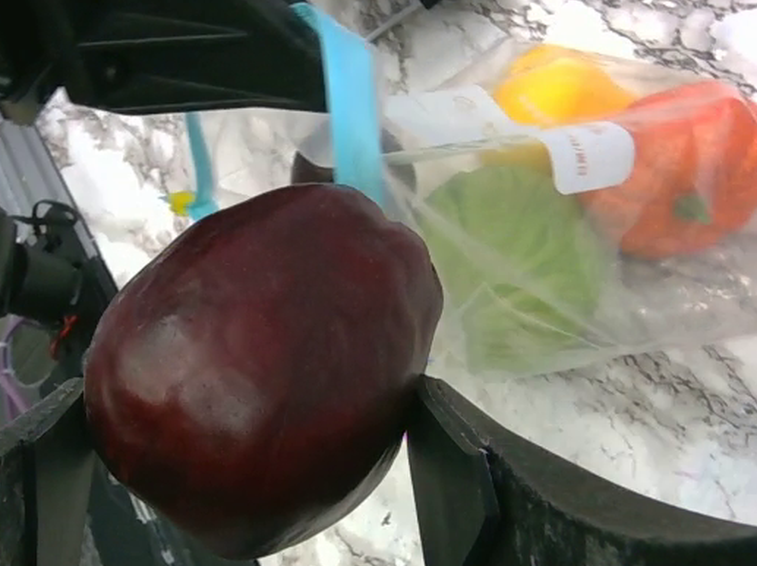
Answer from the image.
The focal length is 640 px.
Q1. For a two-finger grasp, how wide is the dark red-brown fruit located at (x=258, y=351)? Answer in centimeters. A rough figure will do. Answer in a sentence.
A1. The dark red-brown fruit located at (x=258, y=351) has a width of 6 centimeters.

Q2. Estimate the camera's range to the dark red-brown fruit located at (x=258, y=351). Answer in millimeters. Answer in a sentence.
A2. Relative to the camera, the dark red-brown fruit located at (x=258, y=351) sits at a depth of 110 millimeters.

